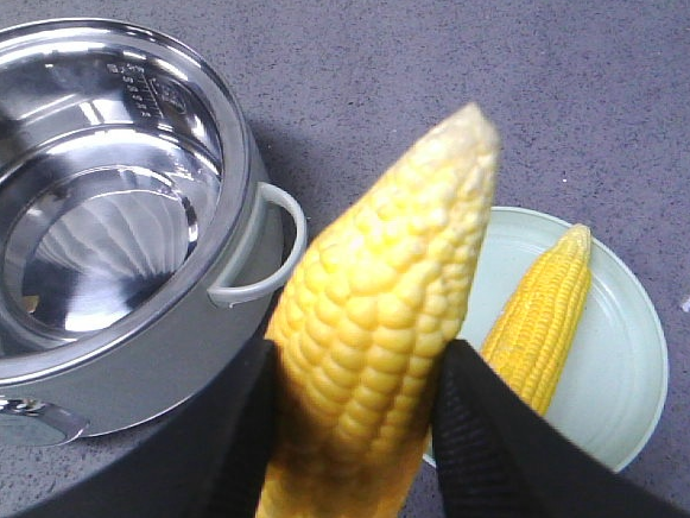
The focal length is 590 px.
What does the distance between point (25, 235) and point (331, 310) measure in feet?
1.304

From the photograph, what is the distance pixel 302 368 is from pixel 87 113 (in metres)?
0.383

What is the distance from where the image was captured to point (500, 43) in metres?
0.538

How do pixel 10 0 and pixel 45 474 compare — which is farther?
pixel 10 0

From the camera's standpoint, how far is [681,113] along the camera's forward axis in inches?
19.13

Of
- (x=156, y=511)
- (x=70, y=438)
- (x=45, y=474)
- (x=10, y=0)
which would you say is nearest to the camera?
(x=156, y=511)

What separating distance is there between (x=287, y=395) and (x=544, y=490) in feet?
0.178

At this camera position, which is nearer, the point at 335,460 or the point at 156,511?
the point at 156,511

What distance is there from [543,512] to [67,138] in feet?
1.485

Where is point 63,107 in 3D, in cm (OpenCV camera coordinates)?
(-19.9, -10.7, 42.0)

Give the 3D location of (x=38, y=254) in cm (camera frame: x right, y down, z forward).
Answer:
(-21.9, -0.3, 43.0)

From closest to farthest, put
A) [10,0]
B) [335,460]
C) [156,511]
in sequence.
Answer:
[156,511], [335,460], [10,0]

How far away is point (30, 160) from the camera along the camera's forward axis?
1.428ft

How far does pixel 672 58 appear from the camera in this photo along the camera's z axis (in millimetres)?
515

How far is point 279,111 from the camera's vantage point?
20.31 inches

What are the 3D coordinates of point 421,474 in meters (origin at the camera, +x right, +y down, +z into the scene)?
(0.048, 0.135, 0.375)

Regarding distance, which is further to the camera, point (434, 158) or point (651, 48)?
point (651, 48)

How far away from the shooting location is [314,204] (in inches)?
18.42

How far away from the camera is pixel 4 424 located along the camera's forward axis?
305 mm

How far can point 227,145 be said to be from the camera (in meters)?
0.338

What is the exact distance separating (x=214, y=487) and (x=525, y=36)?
1.821 feet

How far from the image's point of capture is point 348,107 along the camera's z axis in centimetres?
51.3

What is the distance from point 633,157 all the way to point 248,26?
374 mm
